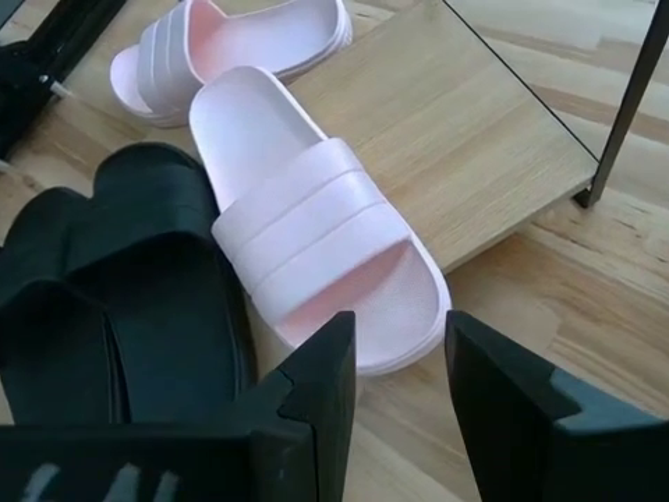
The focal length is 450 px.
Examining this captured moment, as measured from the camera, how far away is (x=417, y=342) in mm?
232

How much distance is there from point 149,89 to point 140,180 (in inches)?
6.12

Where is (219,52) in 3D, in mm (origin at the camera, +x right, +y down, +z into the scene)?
(-107, -186, 427)

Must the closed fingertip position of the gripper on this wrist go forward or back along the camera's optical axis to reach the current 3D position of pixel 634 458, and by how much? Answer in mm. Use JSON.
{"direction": "back", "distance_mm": 66}

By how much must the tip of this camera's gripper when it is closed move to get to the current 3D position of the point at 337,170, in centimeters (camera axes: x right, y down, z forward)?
(-1.5, -6.2, 13.9)

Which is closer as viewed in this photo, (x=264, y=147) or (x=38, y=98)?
(x=264, y=147)

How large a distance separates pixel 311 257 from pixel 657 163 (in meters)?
0.24

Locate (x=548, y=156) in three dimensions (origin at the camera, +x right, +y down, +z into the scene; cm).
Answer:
(13.3, -5.8, 27.1)

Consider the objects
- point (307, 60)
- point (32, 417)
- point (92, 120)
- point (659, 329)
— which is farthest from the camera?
point (92, 120)

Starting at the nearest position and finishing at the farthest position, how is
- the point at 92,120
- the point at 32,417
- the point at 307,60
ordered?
the point at 32,417
the point at 307,60
the point at 92,120

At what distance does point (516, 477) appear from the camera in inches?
2.64

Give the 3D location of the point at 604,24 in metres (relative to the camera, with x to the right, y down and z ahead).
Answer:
(0.211, -0.177, 0.337)

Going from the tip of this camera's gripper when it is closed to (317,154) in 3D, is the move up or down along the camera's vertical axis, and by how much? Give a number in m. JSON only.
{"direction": "up", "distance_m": 0.072}

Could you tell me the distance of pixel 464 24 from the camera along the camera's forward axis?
0.33 meters

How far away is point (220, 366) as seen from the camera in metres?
0.27

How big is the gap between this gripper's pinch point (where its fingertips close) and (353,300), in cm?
14.9

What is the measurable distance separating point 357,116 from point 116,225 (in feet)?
0.59

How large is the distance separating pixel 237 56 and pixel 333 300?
28.4 cm

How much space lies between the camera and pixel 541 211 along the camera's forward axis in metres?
0.27

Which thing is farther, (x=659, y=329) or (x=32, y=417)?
(x=32, y=417)

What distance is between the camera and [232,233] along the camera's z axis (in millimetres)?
260

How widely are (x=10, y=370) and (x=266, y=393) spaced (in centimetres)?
33.3

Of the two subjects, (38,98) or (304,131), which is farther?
(38,98)

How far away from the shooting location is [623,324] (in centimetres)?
26.6

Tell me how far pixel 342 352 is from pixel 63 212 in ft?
1.05

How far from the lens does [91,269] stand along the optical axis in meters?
0.28

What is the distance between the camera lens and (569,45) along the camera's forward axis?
0.34 meters
